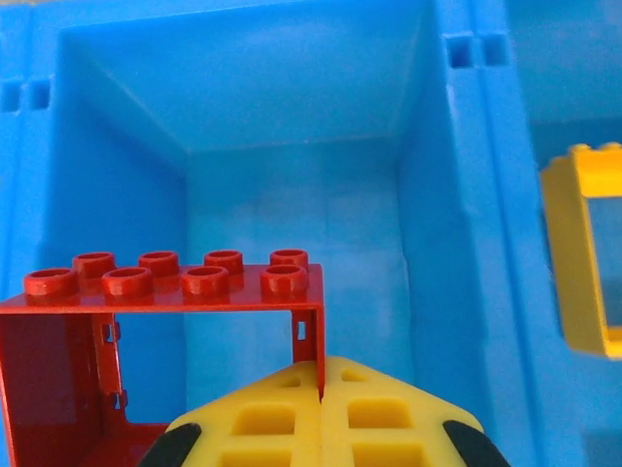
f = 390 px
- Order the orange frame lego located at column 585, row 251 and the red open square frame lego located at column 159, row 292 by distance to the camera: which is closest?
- The nearer one is the red open square frame lego.
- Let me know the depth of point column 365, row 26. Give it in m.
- That's 0.140 metres.
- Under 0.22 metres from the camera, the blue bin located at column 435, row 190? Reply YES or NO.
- YES
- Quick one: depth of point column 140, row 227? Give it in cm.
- I'd say 18.3 centimetres.
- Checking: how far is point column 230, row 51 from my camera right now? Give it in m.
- Its depth is about 0.149 metres.
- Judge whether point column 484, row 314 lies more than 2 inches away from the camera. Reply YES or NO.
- YES
